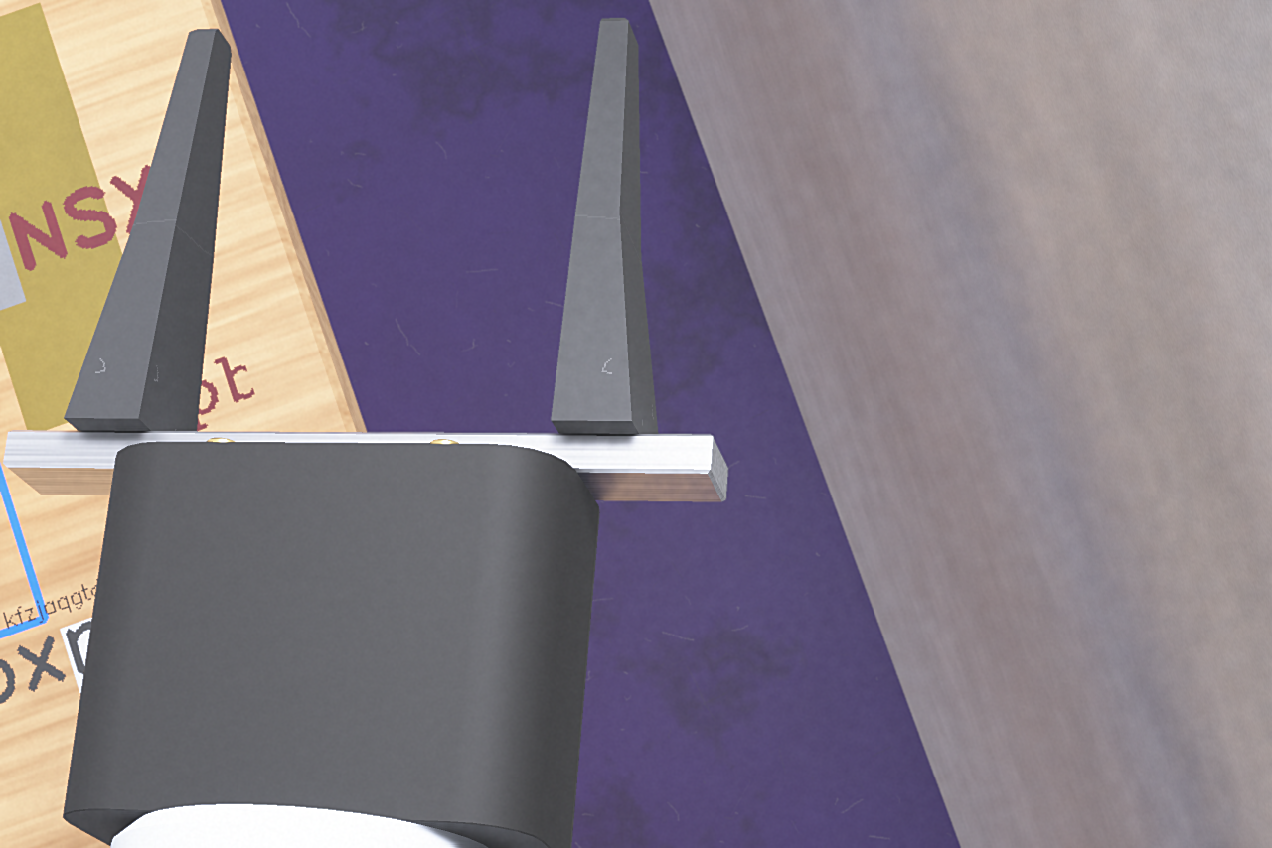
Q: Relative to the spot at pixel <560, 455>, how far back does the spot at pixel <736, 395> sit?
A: 97.7 centimeters
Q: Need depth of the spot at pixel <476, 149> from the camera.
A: 140.3 centimeters
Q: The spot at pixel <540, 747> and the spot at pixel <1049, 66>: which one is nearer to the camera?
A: the spot at pixel <540, 747>
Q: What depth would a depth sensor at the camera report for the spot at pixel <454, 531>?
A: 38.5 centimeters
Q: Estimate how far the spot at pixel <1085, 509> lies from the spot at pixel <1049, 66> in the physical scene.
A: 15.5 centimeters
